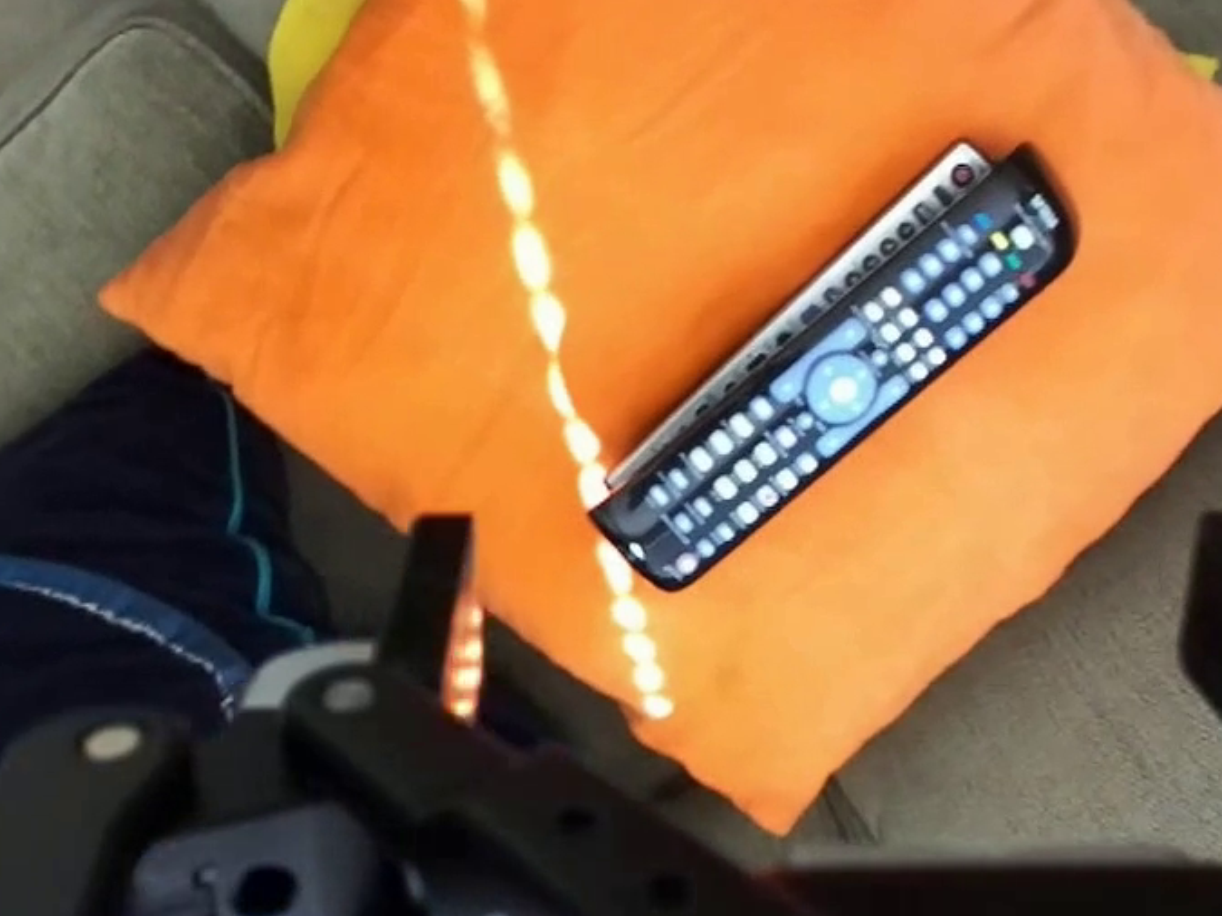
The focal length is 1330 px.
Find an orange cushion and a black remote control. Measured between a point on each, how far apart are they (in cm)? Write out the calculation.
Orange cushion: at (770, 2), depth ≈ 48.7 cm
Black remote control: at (980, 259), depth ≈ 48.7 cm
Offset across the image ≈ 12.2 cm
Depth offset = 48.7 − 48.7 = 0.0 cm
Straight-line distance = √(offset across the image² + depth offset²) = √(12.2² + 0.0²) = 12.2 cm
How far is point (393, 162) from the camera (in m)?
0.519
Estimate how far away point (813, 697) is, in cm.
57.4
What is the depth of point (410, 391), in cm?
54.3
